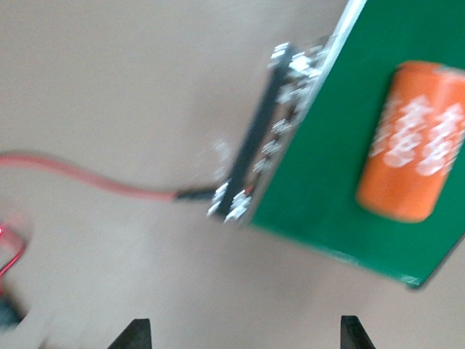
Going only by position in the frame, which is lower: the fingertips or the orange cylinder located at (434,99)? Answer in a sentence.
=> In the frame, the fingertips appear lower than the orange cylinder located at (434,99).
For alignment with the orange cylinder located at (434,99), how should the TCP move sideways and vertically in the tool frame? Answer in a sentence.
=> Centering the claw on the orange cylinder means moving it 10.1cm right and 11.8cm up.
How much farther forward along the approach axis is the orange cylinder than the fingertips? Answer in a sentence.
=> The orange cylinder lies ahead of the gripper tips, along the gripper axis, by 2.1cm.
